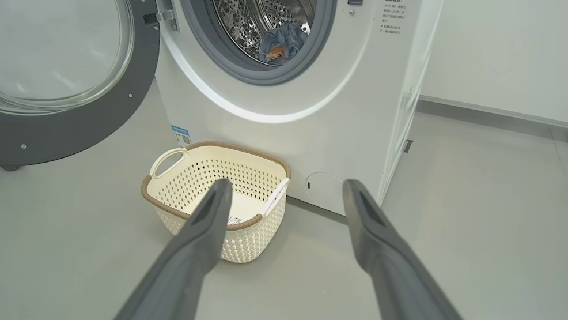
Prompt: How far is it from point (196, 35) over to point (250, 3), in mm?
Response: Roughly 218 mm

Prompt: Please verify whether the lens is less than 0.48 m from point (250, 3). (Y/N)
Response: N

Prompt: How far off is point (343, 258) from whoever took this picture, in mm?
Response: Roughly 577 mm

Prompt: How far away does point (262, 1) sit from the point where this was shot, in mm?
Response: Roughly 724 mm

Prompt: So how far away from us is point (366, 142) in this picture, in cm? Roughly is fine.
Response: Roughly 50 cm

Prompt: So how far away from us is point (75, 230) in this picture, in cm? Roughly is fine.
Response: Roughly 64 cm

